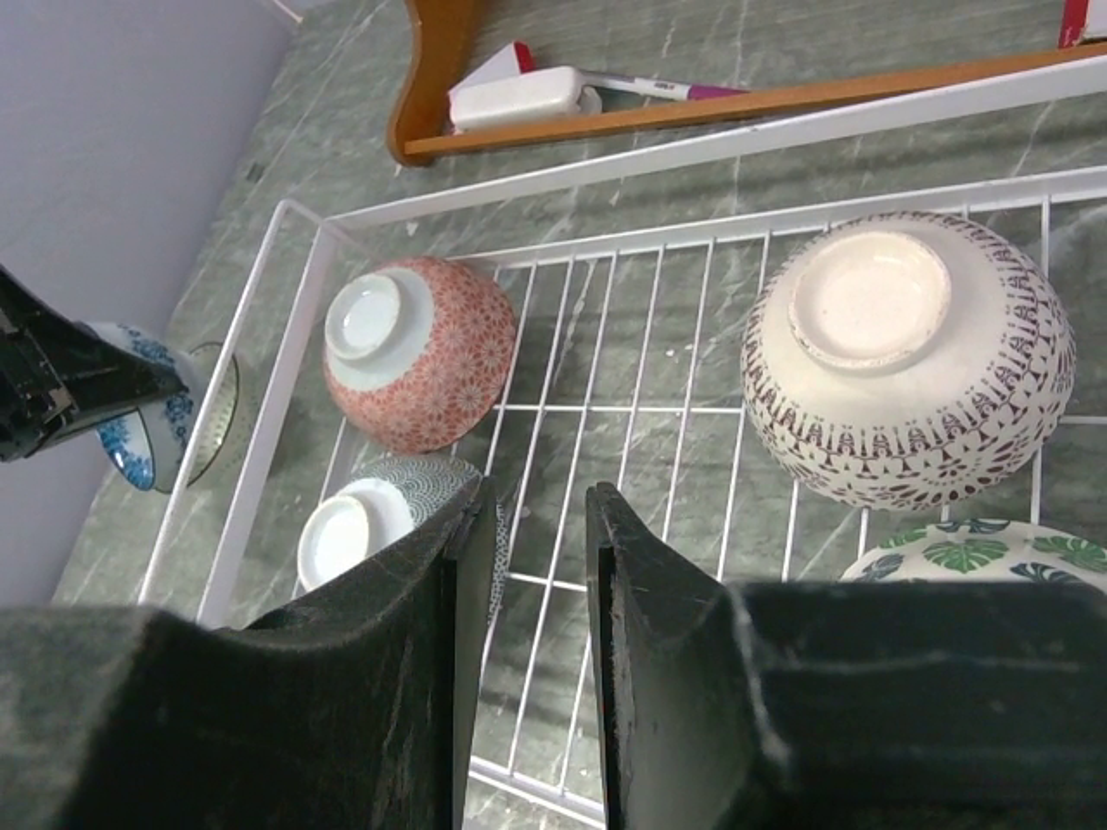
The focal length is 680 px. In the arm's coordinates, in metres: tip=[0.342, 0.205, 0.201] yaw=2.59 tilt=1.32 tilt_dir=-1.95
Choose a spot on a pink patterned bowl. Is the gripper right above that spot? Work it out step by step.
Pink patterned bowl: at (421, 329)
Going straight down, the gripper lands at: (792, 586)
Offset right in the picture ≈ -0.143 m
Offset up in the picture ≈ 0.125 m
Picture right, in the arm's axes = (cos(yaw), sin(yaw)) = (cos(2.59), sin(2.59)) = (-0.852, 0.524)
Picture up, in the arm's axes = (-sin(yaw), cos(yaw)) = (-0.524, -0.852)
Move = offset right × picture right + offset up × picture up = -0.143 × (-0.852, 0.524) + 0.125 × (-0.524, -0.852) = (0.056, -0.181) m
Target = tip + move = (0.342, 0.205) + (0.056, -0.181) = (0.398, 0.024) m
Length of the move = √(0.056² + (-0.181)²) = 0.189 m
Lined up (within 0.02 m)? 0.189 ≥ 0.02, so no
